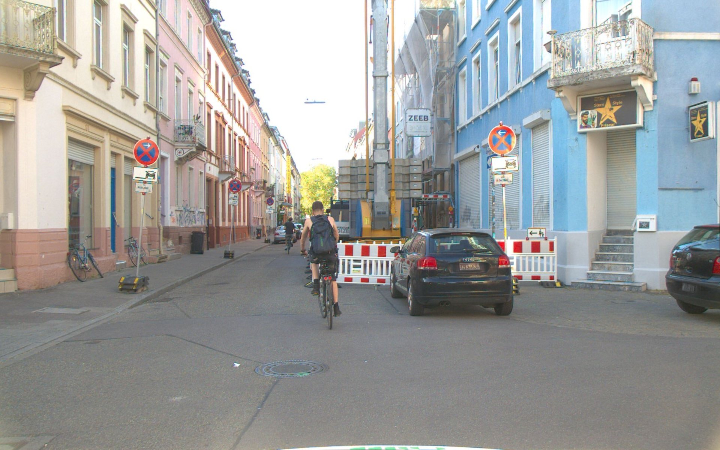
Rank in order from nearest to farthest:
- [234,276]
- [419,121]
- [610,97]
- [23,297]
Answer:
[23,297] → [610,97] → [234,276] → [419,121]

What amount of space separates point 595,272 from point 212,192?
85.2 ft

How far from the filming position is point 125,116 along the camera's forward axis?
18914mm

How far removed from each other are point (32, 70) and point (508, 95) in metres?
12.7

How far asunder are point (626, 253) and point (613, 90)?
136 inches

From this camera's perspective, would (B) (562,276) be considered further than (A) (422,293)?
Yes

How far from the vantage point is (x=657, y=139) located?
12.8 metres

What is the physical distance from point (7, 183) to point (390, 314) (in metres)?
9.13

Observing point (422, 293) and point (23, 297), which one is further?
point (23, 297)

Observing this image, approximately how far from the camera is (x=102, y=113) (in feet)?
56.1

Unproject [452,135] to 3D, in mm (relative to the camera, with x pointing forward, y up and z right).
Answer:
(25506, 3431, 3668)

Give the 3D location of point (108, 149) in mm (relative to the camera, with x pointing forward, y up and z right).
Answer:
(17608, 1986, -7474)

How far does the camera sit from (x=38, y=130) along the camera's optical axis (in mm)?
13227

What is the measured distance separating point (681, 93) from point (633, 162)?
1.98 m

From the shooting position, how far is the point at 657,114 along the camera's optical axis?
42.0ft

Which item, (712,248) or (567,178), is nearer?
(712,248)

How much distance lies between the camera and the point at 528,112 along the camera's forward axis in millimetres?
16713

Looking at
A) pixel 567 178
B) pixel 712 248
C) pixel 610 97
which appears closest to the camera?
pixel 712 248

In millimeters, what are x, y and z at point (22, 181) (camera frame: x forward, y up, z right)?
(12932, 818, -7337)

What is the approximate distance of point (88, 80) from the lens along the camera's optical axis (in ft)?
53.3

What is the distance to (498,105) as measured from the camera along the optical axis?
1965cm

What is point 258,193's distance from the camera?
57.8 metres

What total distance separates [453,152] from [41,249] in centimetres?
1737
